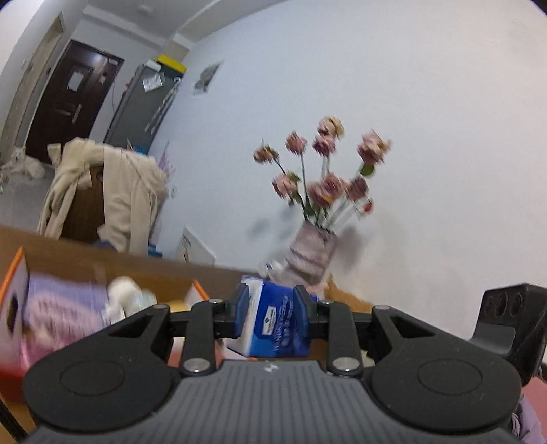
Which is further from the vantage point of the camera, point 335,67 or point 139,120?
point 139,120

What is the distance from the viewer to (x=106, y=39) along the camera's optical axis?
2.645m

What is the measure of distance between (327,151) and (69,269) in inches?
24.99

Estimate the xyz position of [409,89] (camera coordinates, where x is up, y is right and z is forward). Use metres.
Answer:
(0.503, 0.496, 0.728)

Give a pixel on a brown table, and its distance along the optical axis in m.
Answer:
[103, 260], 0.472 m

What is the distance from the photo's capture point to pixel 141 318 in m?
0.086

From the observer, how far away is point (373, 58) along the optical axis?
0.854m

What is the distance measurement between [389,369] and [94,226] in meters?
1.131

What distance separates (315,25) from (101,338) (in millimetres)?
1682

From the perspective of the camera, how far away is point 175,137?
2.096 metres

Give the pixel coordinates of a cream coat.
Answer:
(116, 191)

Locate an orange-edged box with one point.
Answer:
(14, 287)

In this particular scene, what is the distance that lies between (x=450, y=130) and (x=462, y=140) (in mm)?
52

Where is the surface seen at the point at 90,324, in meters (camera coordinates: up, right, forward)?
(-0.117, -0.220, 0.232)

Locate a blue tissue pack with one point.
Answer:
(274, 324)

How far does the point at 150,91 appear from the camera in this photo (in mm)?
2304

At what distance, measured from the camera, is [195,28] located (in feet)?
7.734

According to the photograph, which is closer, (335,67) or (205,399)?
(205,399)

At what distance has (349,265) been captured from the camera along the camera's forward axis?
0.796 m

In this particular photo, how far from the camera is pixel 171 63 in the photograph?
7.856ft

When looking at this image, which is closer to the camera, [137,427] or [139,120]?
[137,427]
